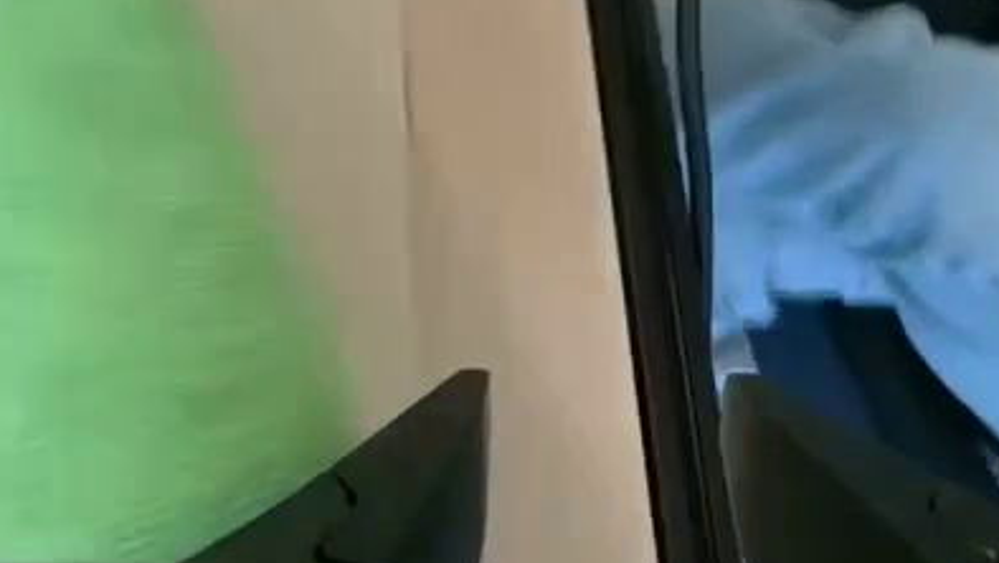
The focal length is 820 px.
The lime-green towel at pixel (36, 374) is positioned to the gripper's left.
Counting only the direction the gripper points, the lime-green towel is ahead of the jaw tips by 25 millimeters.
